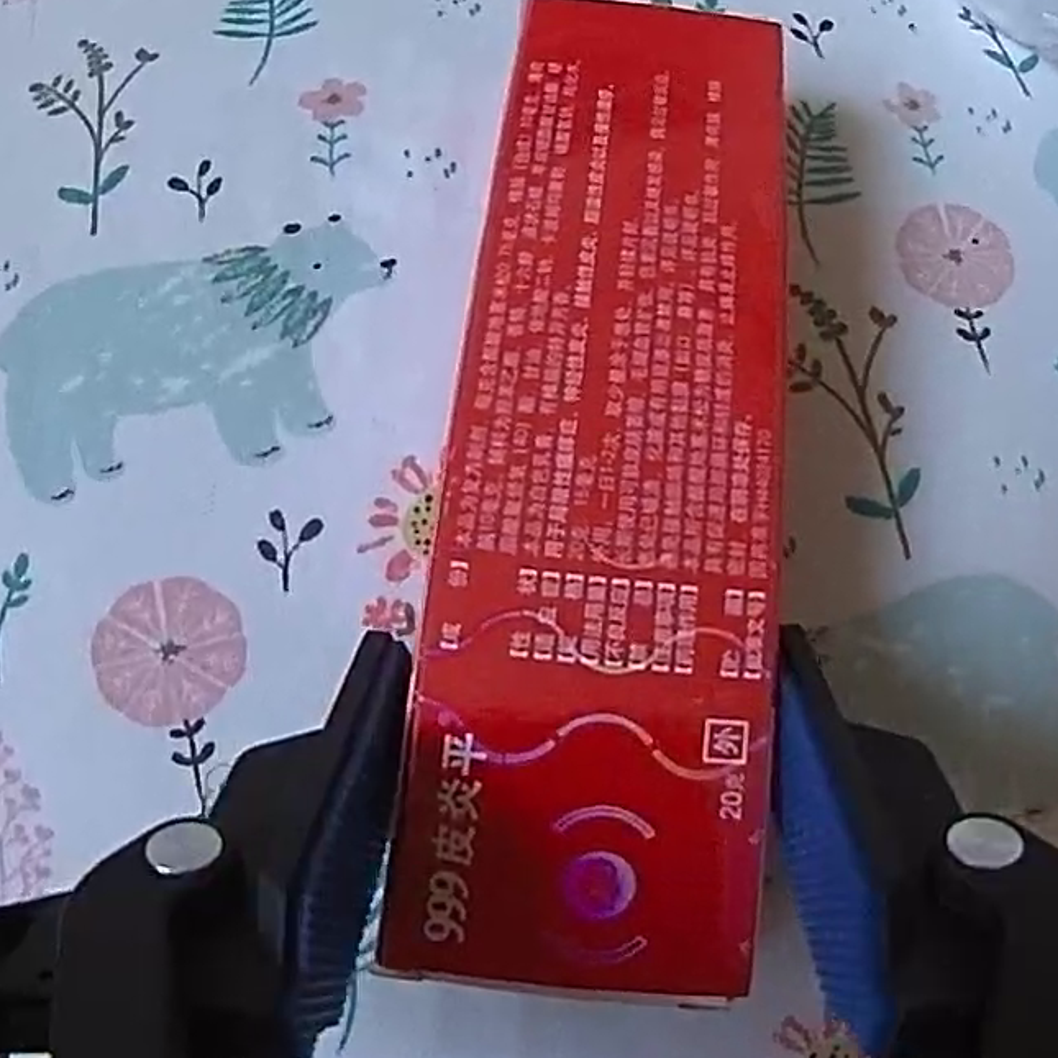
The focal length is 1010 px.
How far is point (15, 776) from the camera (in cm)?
11.7
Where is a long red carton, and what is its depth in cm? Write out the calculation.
Pixel: (622, 473)
Opposite edges: (439, 481), (782, 517)
Size in the image = √((782 − 439)² + (517 − 481)²) = 345 px
Physical size ≈ 4.0 cm
Distance = focal length × physical size ÷ size in the image = 1010 × 4.0 ÷ 345 = 11.7 cm
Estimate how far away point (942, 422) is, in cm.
15.1
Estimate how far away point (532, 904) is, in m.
0.098
